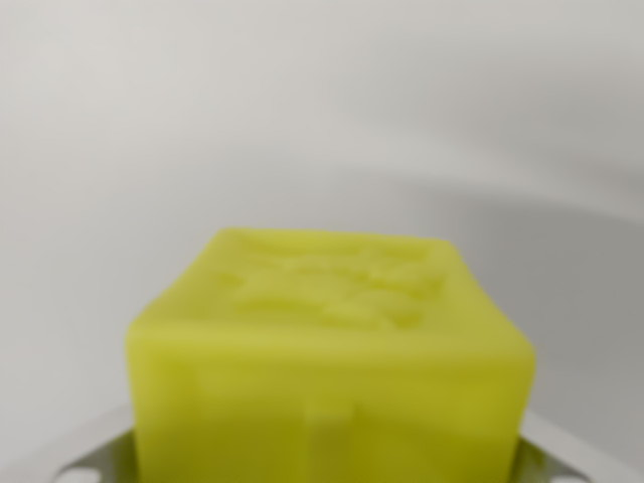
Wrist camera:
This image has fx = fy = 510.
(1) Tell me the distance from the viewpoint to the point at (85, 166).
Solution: 228 mm.
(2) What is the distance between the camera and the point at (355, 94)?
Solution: 216 mm.
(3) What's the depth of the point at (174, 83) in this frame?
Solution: 218 mm.
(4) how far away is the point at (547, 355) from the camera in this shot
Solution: 248 mm.
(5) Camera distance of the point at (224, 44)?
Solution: 212 mm.
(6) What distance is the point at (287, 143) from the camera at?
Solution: 224 mm.
